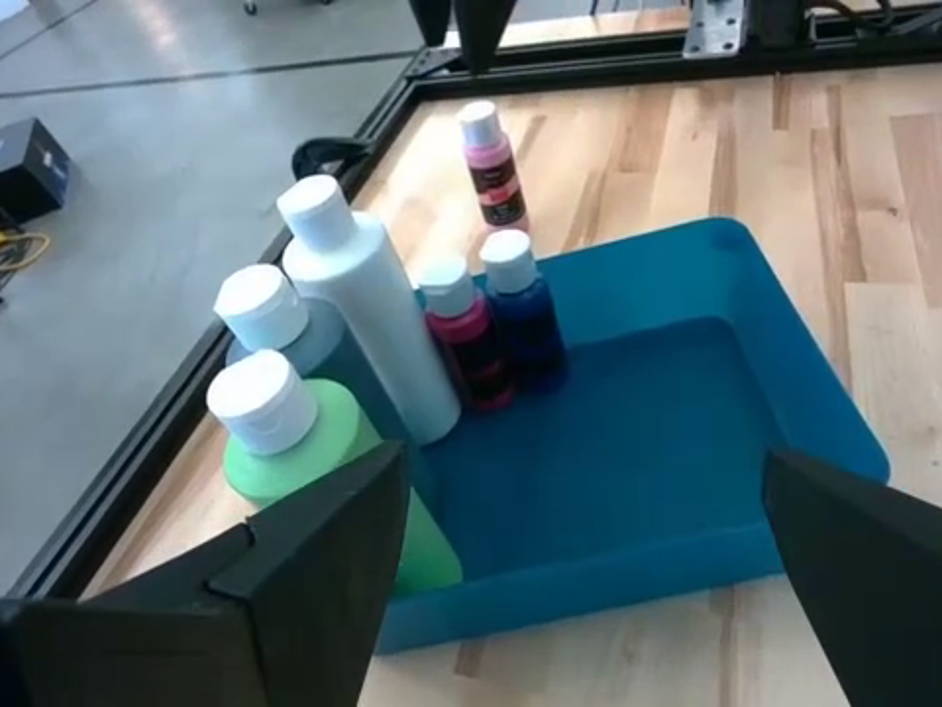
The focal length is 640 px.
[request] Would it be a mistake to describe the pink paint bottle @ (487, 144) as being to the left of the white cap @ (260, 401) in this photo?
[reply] Yes.
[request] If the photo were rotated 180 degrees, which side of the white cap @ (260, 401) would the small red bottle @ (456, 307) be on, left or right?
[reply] Left.
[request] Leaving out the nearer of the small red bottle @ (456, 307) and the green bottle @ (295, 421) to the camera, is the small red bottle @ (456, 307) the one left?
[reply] Yes.
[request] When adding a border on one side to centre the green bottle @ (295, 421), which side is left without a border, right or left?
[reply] Right.
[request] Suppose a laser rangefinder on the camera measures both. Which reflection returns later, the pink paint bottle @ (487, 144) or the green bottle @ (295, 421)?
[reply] The pink paint bottle.
